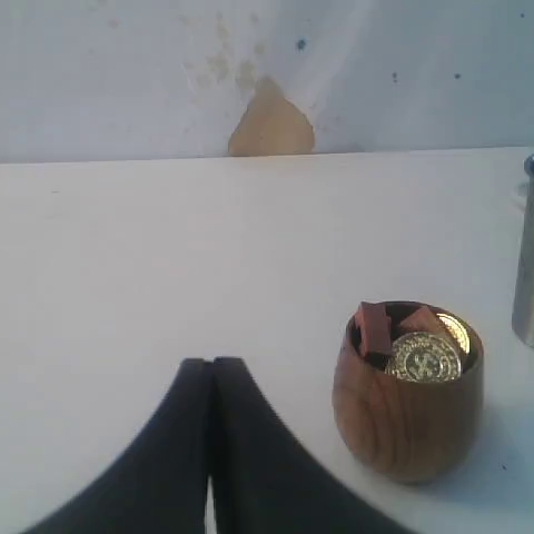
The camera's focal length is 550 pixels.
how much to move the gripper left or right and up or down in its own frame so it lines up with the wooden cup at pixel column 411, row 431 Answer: You'd move 9.6 centimetres right and 10.4 centimetres down.
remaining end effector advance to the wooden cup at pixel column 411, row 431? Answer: Still 11.3 centimetres.
